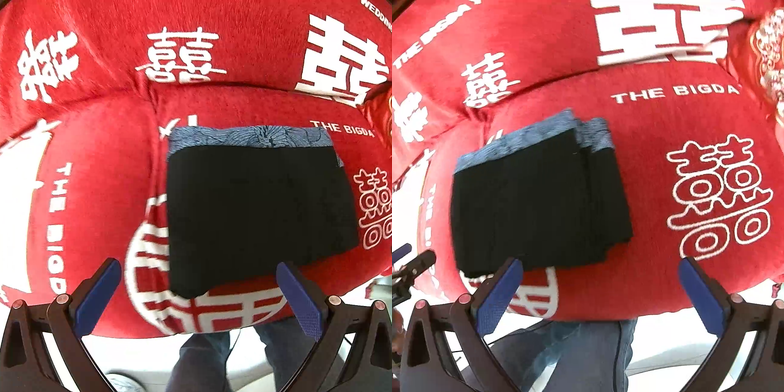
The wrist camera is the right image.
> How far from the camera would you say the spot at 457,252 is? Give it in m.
about 0.244m
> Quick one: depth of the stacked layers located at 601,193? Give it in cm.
about 20.2cm
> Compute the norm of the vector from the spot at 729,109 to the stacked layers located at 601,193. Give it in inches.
about 11.3in
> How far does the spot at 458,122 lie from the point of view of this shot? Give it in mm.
about 425mm
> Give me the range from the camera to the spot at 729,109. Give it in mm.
about 234mm
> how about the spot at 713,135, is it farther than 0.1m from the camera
yes
